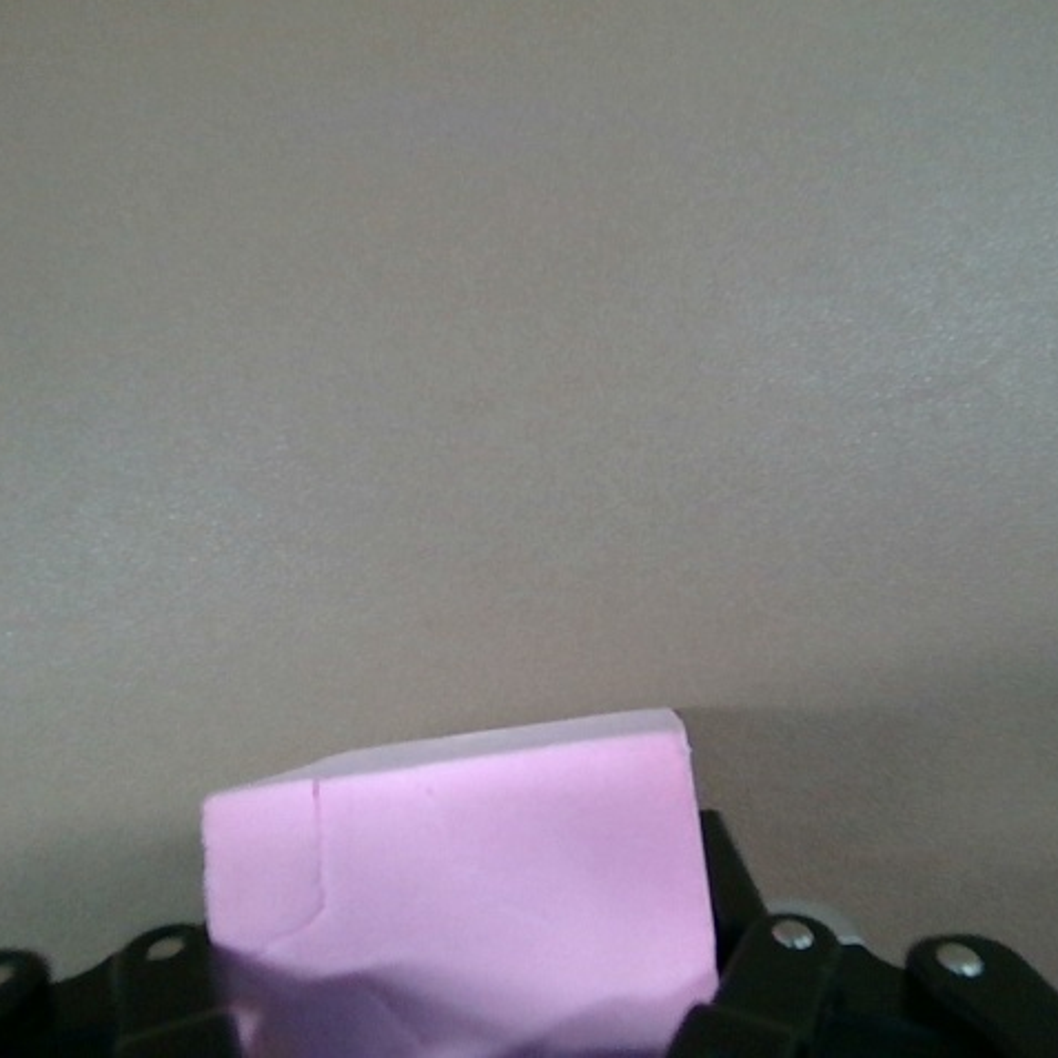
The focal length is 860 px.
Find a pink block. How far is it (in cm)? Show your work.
Location: (482, 892)
Edge pixels: (213, 939), (703, 875)
Size in the image = √((703 - 213)² + (939 - 875)²) = 494 px
Real size ≈ 6.5 cm
Distance from the camera = focal length × real size / size in the image = 860 × 6.5 / 494 = 11.3 cm
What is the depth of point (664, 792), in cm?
11.4
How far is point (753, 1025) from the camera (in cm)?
8.6
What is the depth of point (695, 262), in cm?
18.4
